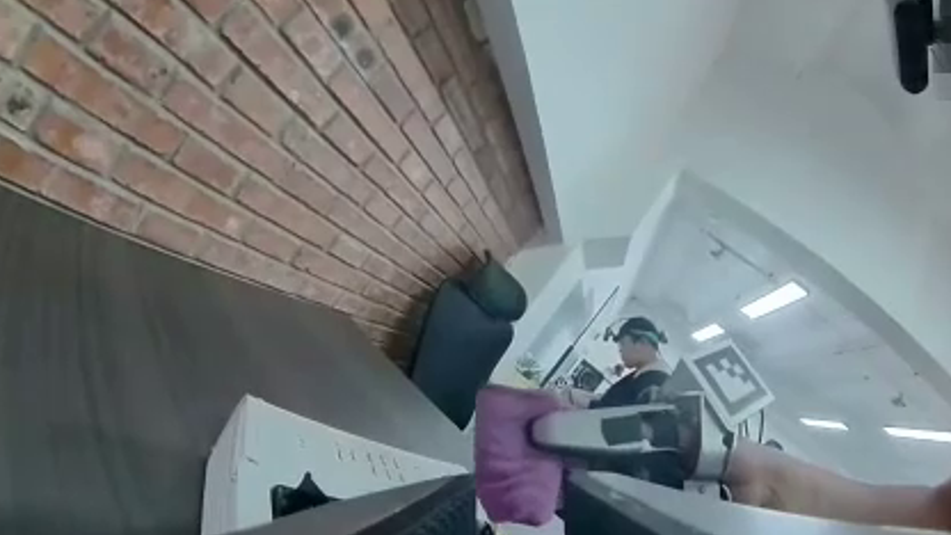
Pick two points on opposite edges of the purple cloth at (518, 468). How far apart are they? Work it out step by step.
Actual size ≈ 9.0 cm
Opposite edges: (518, 389), (518, 522)
Size in the image = 522 - 389 = 133 px
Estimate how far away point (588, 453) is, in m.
0.220
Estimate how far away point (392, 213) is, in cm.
77.5
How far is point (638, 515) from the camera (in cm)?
7.1
